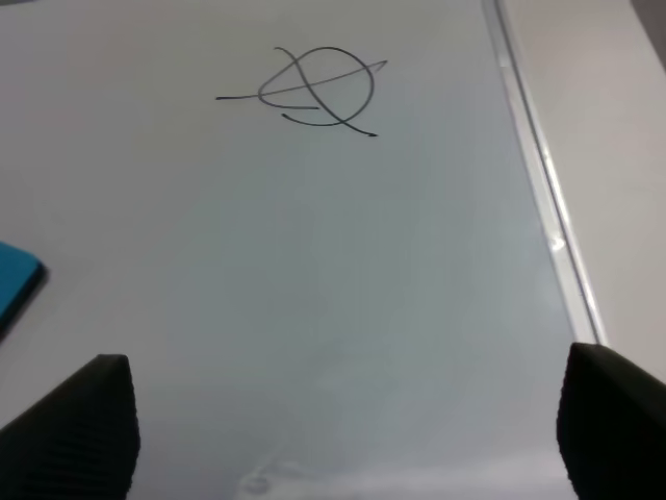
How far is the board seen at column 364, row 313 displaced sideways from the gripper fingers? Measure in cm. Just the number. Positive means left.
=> -1.8
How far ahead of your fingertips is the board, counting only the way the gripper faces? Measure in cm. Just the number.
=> 26.1
